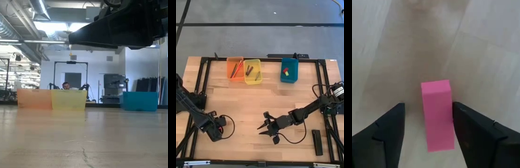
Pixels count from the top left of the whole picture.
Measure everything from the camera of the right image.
<question>How far is the pink eraser at column 437, row 115 from my fingertips (centimetres)?</question>
<answer>1.2</answer>
